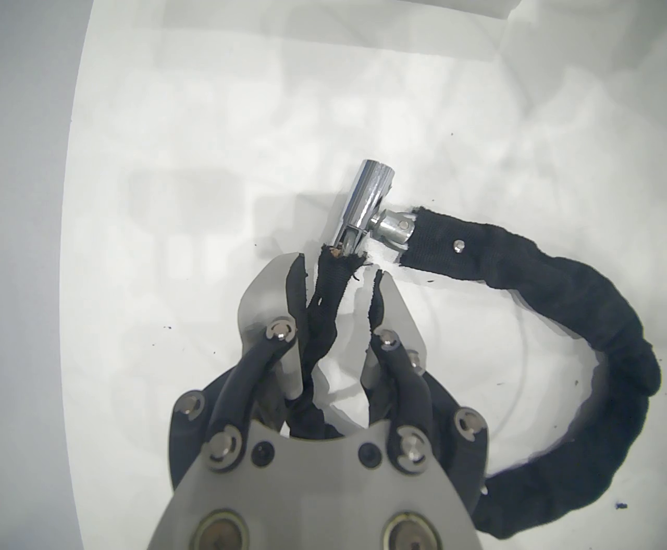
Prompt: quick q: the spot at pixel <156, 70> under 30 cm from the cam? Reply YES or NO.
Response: YES.

